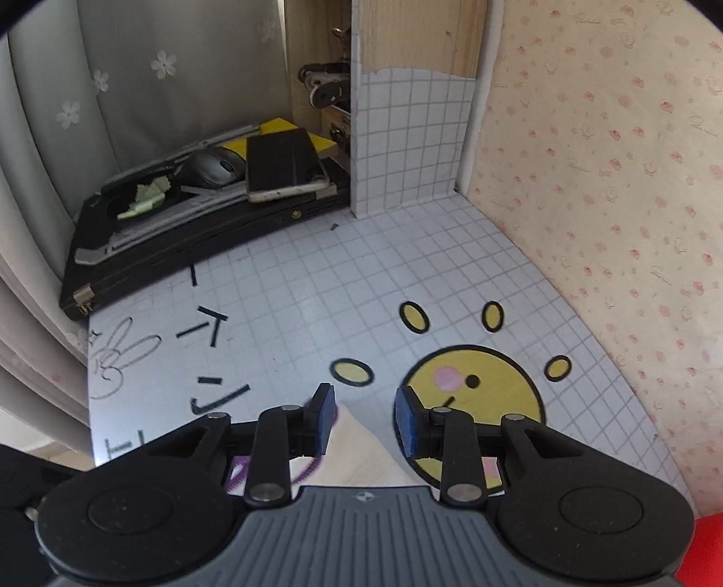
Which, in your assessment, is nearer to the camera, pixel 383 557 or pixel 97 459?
pixel 383 557

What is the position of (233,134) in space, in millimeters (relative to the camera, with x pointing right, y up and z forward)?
(-175, 240, 382)

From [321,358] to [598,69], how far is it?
0.310m

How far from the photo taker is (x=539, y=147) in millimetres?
248

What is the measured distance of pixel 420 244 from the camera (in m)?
0.328

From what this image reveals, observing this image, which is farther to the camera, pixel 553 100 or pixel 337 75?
pixel 337 75

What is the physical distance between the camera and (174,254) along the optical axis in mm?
281

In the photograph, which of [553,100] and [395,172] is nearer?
[553,100]

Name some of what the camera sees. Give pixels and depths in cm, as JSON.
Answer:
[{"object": "phone", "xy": [282, 165], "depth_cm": 31.0}, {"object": "towel", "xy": [357, 452], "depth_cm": 21.2}, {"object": "black case", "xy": [180, 253], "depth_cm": 28.4}, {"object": "patterned wall", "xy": [609, 181], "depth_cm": 19.7}, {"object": "gridded pillar", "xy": [406, 136], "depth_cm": 29.4}, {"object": "mouse", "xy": [212, 167], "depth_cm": 30.7}]

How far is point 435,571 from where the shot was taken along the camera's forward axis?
0.125 feet

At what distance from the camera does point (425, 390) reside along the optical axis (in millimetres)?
240

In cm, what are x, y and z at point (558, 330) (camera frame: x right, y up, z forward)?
(17.9, -1.6, 27.3)

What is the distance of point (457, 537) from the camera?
4.5cm

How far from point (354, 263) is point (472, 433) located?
0.244 meters

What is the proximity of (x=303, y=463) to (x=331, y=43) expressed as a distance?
48.6cm

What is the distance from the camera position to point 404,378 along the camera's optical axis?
24.5 cm

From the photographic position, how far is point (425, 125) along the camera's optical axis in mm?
293

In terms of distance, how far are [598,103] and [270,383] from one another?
329mm
